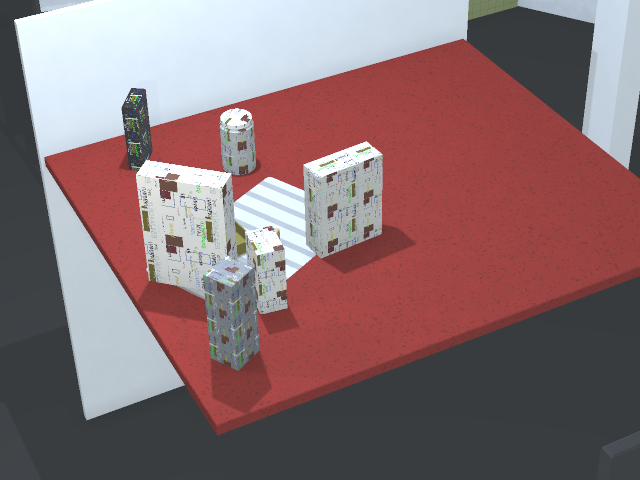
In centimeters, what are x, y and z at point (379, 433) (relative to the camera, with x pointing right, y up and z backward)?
(17.2, -55.9, -385.5)

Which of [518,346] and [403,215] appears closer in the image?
[403,215]

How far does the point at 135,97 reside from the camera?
322.7 centimetres

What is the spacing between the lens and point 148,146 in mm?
3327

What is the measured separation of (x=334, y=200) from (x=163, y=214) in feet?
1.249

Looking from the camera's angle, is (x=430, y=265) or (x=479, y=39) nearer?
(x=430, y=265)

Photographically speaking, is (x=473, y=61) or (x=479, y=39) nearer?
(x=473, y=61)

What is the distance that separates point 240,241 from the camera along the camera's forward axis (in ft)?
10.045

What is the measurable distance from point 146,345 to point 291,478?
0.575m

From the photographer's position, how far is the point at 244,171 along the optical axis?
10.720 feet

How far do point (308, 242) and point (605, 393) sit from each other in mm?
1354

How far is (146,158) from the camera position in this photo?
10.882 ft

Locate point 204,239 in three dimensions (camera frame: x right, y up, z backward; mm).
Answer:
(-245, 1, -2837)

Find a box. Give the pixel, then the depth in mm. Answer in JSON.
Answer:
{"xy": [231, 312], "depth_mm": 2631}

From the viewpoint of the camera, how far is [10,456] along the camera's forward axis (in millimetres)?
3812

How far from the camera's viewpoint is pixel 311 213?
296.9 centimetres

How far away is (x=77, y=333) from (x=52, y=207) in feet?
1.437

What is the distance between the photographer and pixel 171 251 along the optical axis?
2886mm
